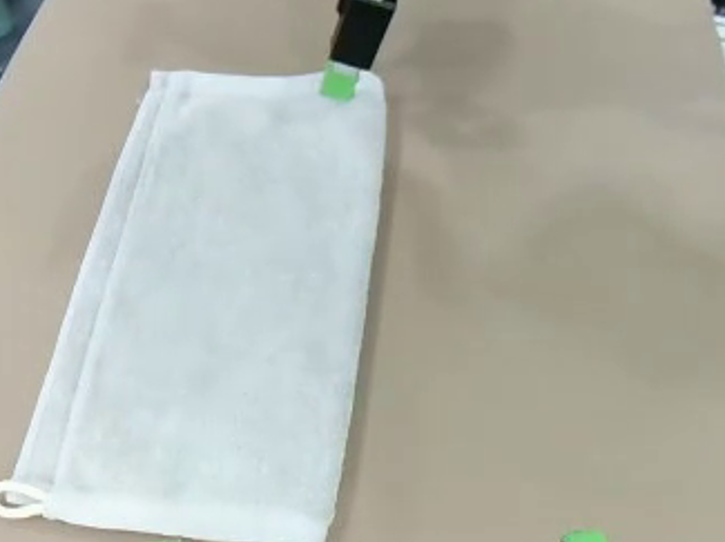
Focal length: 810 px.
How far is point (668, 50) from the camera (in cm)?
63.0
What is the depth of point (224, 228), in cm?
52.2
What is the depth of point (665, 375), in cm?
49.0
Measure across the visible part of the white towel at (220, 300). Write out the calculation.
Actual size ~ 18.5 cm
Edge pixels: (79, 280), (361, 320)
Apparent size = sqrt((361 - 79)**2 + (320 - 280)**2) = 285 px
